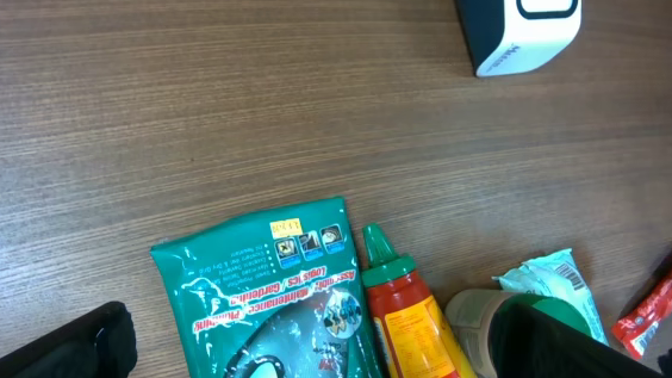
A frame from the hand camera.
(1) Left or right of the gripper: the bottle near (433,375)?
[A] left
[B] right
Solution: B
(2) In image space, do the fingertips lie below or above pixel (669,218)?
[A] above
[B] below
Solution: B
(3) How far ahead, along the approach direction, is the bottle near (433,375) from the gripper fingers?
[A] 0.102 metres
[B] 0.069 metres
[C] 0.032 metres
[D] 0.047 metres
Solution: A
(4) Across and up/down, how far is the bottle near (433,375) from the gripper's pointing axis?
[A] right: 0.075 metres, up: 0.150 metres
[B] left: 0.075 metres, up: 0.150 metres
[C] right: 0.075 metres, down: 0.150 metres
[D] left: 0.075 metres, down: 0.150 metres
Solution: C
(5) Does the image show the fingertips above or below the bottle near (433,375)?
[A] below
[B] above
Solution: B
